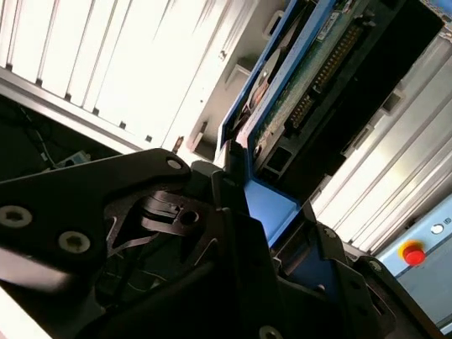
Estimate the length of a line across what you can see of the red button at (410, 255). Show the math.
True size ≈ 2.9 cm
Edge pixels: (403, 258), (423, 252)
Size in the image = √((423 − 403)² + (258 − 252)²) = 21 px
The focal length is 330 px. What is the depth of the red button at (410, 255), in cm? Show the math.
Depth = focal length × true size / size in the image = 330 × 2.9 / 21 = 45.6 cm
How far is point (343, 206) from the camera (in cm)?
51.7
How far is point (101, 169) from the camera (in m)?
0.091
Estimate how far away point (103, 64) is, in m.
0.425
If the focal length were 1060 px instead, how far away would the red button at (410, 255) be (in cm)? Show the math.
Depth = focal length × true size / size in the image = 1060 × 2.9 / 21 = 146.4 cm
